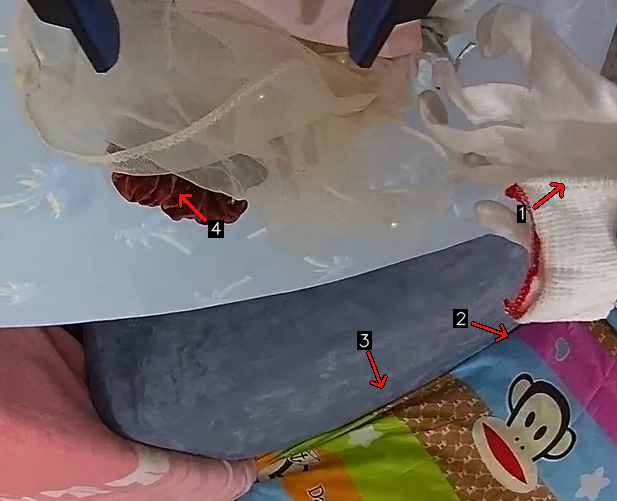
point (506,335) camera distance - 78.5cm
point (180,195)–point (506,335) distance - 77.1cm
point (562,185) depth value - 11.3cm
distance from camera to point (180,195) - 21.1cm
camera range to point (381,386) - 73.0cm
